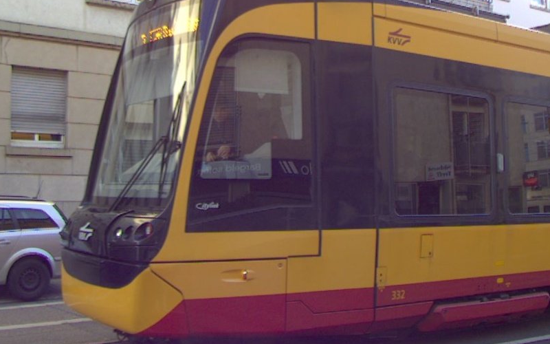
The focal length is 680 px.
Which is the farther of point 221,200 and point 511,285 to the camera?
point 511,285

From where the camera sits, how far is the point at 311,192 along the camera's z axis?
5986 millimetres

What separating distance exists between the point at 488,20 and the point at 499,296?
2.82m

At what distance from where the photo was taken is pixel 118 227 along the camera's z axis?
6058mm

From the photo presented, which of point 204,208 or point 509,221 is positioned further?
point 509,221

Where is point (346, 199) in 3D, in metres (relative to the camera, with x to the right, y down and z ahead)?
(0.64, 0.24, 6.12)

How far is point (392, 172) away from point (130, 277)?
2593mm

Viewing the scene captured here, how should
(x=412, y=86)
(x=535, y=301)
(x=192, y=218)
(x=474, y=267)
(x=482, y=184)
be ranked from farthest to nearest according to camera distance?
(x=482, y=184) > (x=535, y=301) > (x=474, y=267) > (x=412, y=86) > (x=192, y=218)

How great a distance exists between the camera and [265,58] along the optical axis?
5941mm

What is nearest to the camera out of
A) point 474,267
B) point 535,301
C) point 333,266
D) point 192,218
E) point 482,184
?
point 192,218

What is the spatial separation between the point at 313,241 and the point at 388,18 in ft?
7.04

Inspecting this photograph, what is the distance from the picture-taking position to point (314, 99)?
649 centimetres

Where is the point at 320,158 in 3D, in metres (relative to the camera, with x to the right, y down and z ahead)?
(0.40, -0.11, 5.92)

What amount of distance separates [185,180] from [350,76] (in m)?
1.70

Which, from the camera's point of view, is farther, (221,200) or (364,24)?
(364,24)

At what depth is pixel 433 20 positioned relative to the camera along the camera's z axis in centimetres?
676

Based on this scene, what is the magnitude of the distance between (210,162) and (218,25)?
1355mm

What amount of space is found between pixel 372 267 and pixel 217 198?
1663 millimetres

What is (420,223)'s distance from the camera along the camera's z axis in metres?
6.48

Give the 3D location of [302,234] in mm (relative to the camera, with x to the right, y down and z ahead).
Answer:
(233, 516, 5814)

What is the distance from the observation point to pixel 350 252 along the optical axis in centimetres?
606

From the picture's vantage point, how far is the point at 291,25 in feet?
19.3

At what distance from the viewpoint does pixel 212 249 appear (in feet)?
18.0
